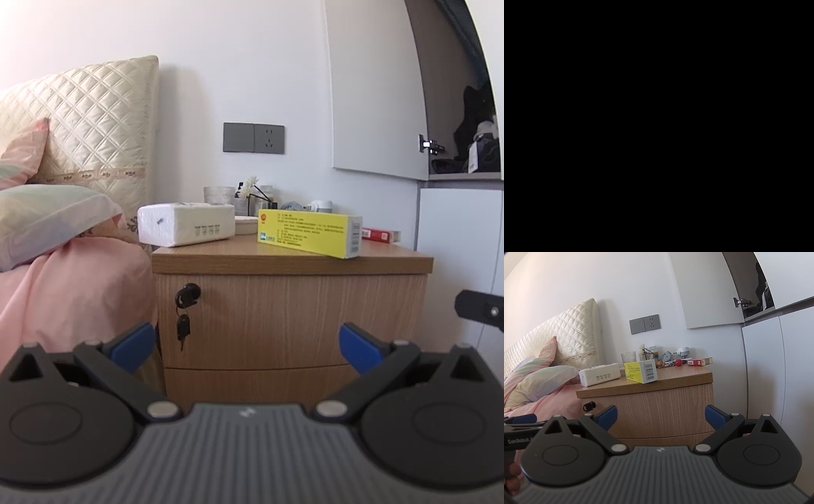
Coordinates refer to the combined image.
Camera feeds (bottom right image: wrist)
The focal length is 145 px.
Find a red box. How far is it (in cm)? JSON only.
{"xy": [699, 362], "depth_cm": 46.8}
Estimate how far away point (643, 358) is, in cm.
77.2
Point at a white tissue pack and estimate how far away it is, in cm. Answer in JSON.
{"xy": [600, 377], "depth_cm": 46.2}
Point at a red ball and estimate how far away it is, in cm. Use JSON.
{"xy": [677, 362], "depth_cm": 57.8}
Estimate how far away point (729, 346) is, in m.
0.761
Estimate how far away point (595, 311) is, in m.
0.751
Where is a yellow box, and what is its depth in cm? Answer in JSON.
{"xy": [640, 372], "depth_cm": 33.4}
